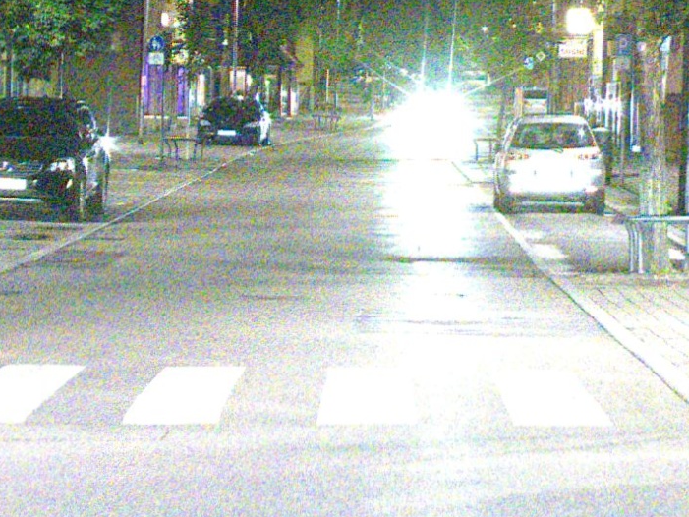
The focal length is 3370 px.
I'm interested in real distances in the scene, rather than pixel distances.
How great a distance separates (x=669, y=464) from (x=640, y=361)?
7.00 m

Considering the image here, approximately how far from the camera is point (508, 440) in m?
16.6

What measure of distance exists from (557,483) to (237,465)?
1.62 metres

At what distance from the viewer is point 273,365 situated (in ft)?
71.2

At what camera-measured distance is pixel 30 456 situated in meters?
15.7

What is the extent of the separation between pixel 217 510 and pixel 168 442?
2.94 meters

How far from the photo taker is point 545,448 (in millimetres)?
16132

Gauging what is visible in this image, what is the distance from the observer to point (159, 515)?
1346 cm

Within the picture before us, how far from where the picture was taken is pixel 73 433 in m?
16.9

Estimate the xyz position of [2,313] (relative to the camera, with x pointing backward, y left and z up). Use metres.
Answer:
(-26.91, 2.72, -0.43)

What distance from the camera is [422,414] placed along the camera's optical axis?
18230 mm

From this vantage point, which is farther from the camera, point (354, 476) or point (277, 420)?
point (277, 420)

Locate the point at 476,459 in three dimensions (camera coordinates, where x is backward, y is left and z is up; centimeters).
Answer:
(-1563, -61, -92)

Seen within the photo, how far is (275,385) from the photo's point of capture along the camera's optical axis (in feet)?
65.2

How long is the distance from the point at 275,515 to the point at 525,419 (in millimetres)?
4468

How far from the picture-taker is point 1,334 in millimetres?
24403

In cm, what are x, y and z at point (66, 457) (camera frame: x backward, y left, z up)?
(-1573, 129, -92)

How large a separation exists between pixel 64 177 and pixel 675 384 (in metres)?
26.4

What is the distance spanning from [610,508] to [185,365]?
27.0 ft
